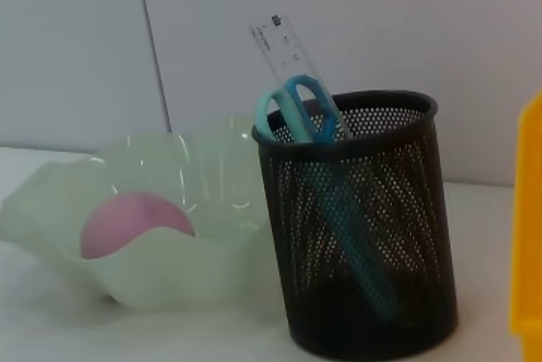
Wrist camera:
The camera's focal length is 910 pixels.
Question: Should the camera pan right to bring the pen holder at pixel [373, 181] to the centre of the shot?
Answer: Yes.

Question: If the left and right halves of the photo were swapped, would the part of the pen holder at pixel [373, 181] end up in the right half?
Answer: No.

